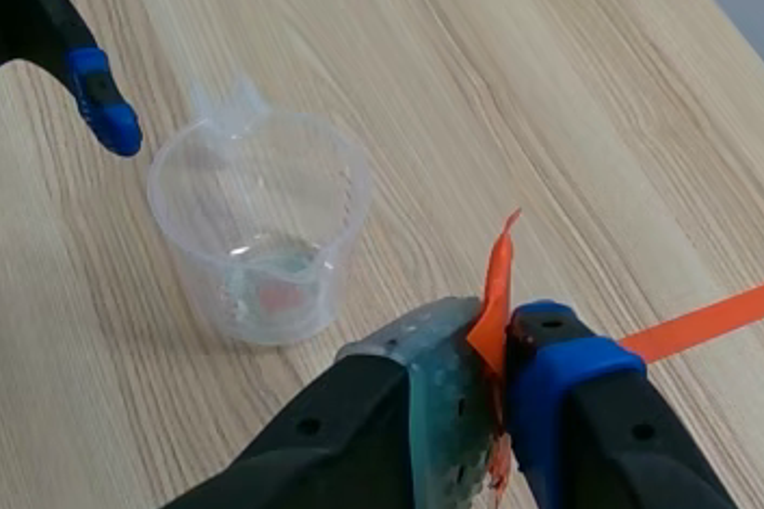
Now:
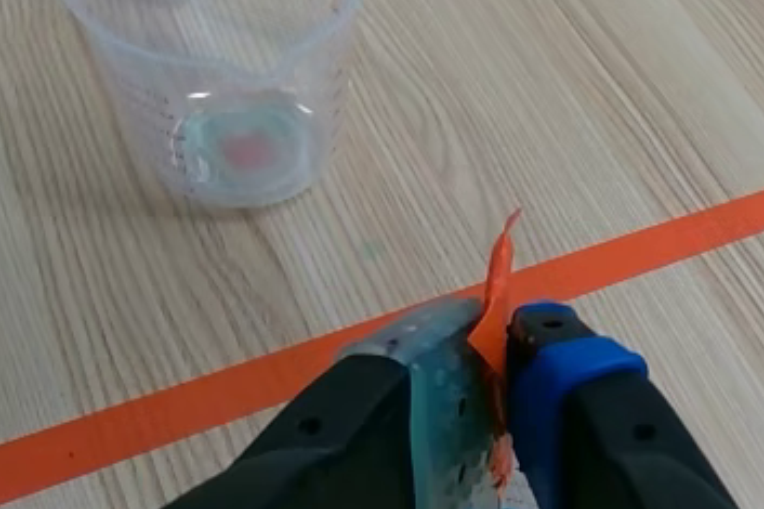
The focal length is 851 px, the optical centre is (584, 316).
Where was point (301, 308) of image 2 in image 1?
hidden
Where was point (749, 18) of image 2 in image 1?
[685, 159]
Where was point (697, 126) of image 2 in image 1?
[636, 259]
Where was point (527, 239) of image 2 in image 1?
hidden
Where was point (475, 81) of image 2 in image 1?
[456, 225]
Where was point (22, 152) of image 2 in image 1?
[105, 300]
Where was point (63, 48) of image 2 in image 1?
[132, 209]
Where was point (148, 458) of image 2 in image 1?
out of view
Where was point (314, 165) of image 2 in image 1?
[332, 313]
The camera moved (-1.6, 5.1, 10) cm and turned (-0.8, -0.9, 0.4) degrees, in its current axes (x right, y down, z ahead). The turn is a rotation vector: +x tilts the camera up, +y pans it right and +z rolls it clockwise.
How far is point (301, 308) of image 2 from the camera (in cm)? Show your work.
Same point in image 1: hidden, so can't triangulate
Depth ≈ 31.6 cm
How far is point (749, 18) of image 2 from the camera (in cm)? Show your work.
Same point in image 1: (685, 159)
Lens distortion: small
Corrected for the turn = (685, 159) rotated by (0.8, 0.9, -0.4) degrees = (698, 146)
Disparity in y = 146 - 18 = 128 px
Pixels from centre = 146 - 316 = -170 px
Depth = (focal length · move down - pixels from centre · move ahead) / disparity = (851 · 5.1 - (-170) · 10) / 128 = (4340.1 - (-1700)) / 128 = 6040.1 / 128 = 47.2 cm
